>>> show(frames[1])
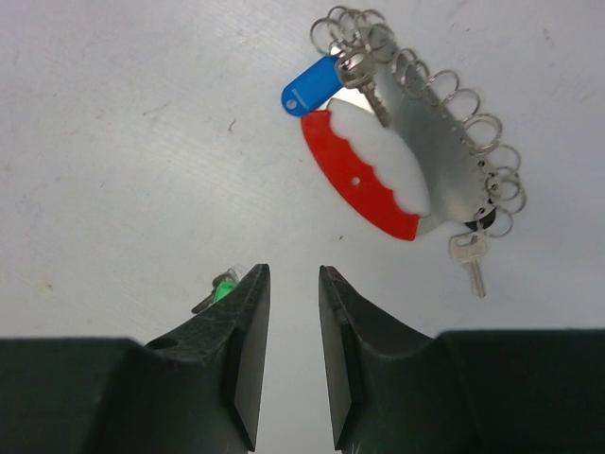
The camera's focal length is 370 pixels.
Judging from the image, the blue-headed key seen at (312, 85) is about 41 mm long.
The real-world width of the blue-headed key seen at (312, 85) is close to 23 mm.
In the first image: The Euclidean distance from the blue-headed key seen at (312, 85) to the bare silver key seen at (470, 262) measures 168 mm.
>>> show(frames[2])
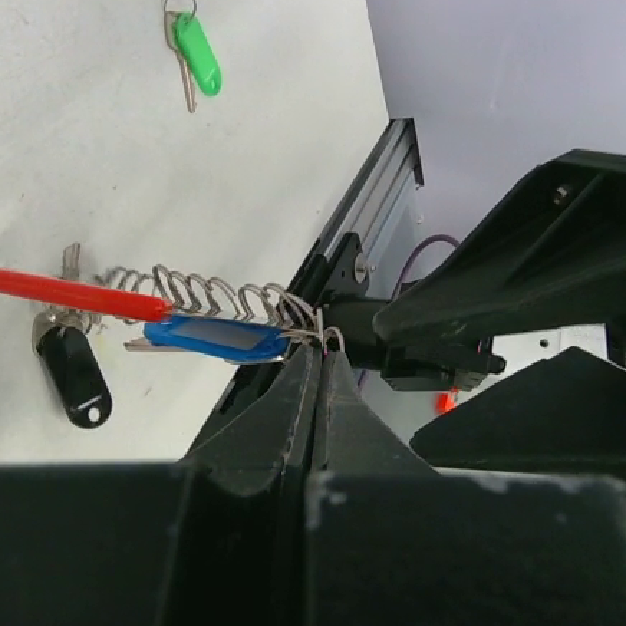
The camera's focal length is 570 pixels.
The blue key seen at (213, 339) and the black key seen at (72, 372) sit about 111 mm from each other.
